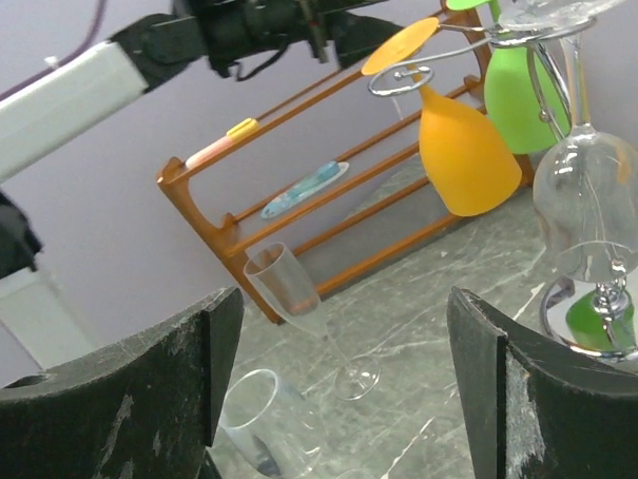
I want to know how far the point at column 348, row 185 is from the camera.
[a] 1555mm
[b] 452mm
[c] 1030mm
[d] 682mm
d
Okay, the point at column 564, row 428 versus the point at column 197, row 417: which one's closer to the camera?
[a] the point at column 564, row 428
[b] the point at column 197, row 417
a
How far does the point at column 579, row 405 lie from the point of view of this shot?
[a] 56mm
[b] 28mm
a
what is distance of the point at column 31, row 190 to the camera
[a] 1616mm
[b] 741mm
b
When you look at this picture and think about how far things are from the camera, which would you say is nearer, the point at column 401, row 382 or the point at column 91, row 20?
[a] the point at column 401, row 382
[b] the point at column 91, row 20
a
